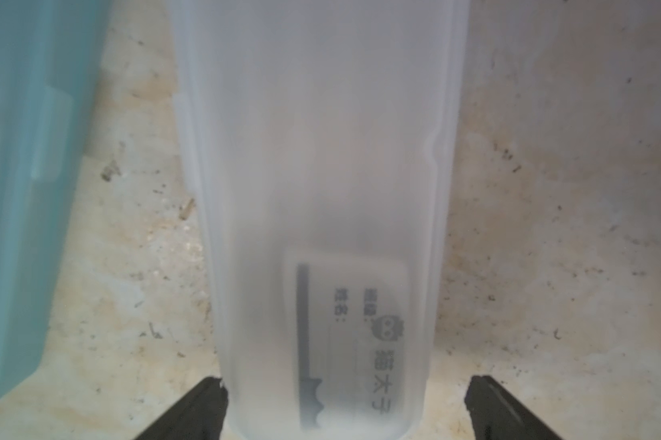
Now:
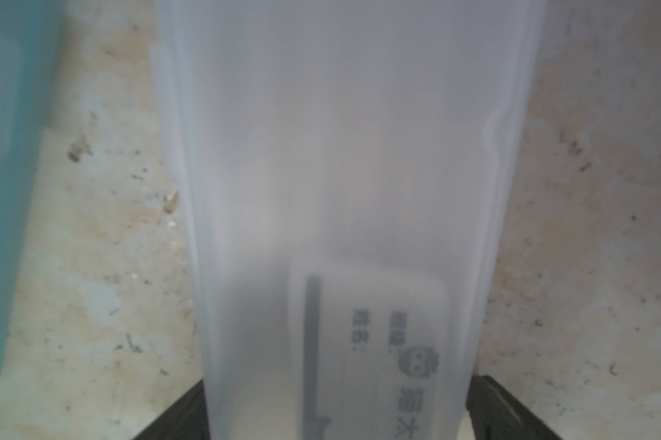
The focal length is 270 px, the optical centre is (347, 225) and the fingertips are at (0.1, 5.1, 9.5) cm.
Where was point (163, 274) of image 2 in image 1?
[180, 271]
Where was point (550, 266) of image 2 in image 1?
[496, 250]
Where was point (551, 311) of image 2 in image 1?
[501, 287]
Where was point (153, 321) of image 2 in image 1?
[171, 310]
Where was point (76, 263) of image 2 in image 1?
[107, 264]
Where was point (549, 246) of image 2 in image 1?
[494, 234]
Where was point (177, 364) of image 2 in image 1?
[192, 347]
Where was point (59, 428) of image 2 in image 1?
[90, 409]
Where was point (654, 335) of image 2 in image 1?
[587, 303]
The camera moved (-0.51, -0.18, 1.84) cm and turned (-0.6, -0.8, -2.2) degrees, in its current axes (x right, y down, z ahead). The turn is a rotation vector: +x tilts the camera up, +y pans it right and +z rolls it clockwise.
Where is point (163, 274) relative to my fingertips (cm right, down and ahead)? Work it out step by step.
Same point in image 1: (180, 271)
Lens distortion: small
Without the rotation = (180, 271) rotated by (0.6, 0.8, 2.2) degrees = (184, 261)
Disparity in x = 184 - 163 = 21 px
Pixels from centre = 184 - 347 = -163 px
Depth = (focal length * move right - pixels from centre * move ahead) / disparity = (270 * (-0.51) - (-163) * 1.84) / 21 = (-137.7 - (-299.92)) / 21 = 162.22 / 21 = 7.7 cm
Right of the camera = (x - centre x) * depth / focal length = (163 - 347) * 7.7 / 270 = -5.2 cm
Down from the camera = (y - centre y) * depth / focal length = (274 - 225) * 7.7 / 270 = 1.4 cm
From the fingertips = (right, down, depth) - fingertips = (-5.2, 1.4, 7.7) - (0.1, 5.1, 9.5) = (-5.3, -3.7, -1.8) cm
Between the fingers? no
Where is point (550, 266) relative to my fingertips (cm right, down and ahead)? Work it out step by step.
Same point in image 1: (496, 250)
Lens distortion: small
Without the rotation = (496, 250) rotated by (0.6, 0.8, 2.2) degrees = (500, 253)
Disparity in x = 500 - 550 = -50 px
Pixels from centre = 500 - 347 = 153 px
Depth = (focal length * move right - pixels from centre * move ahead) / disparity = (270 * (-0.51) - 153 * 1.84) / (-50) = (-137.7 - 281.52) / (-50) = -419.22 / (-50) = 8.4 cm
Right of the camera = (x - centre x) * depth / focal length = (550 - 347) * 8.4 / 270 = 6.3 cm
Down from the camera = (y - centre y) * depth / focal length = (266 - 225) * 8.4 / 270 = 1.3 cm
From the fingertips = (right, down, depth) - fingertips = (6.3, 1.3, 8.4) - (0.1, 5.1, 9.5) = (6.2, -3.8, -1.1) cm
Between the fingers? no
